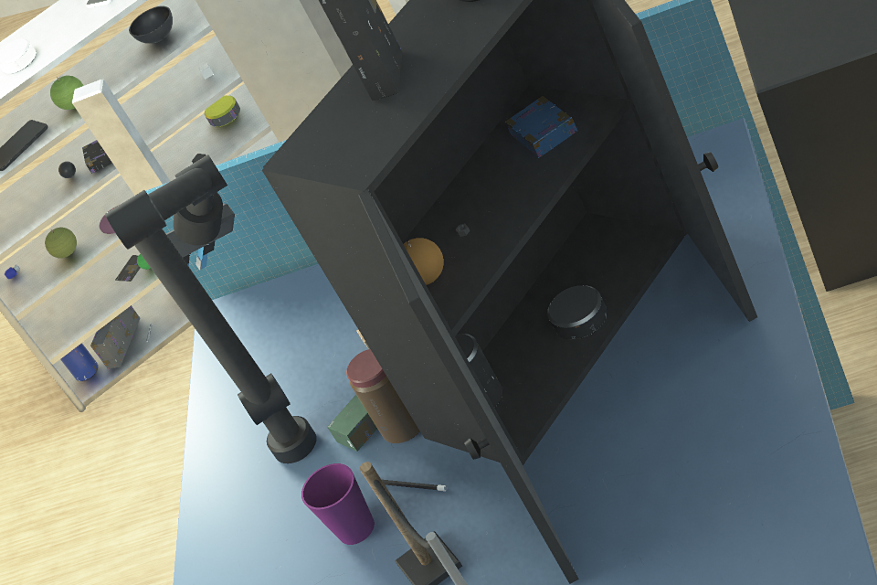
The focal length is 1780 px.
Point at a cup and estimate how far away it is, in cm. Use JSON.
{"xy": [339, 503], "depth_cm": 247.9}
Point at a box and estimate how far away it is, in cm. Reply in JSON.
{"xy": [541, 126], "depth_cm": 254.7}
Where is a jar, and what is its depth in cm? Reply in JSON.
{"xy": [380, 398], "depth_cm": 258.7}
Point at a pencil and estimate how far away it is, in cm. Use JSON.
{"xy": [415, 484], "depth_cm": 257.6}
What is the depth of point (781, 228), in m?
3.122
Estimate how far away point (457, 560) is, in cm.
243.4
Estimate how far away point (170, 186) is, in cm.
246.9
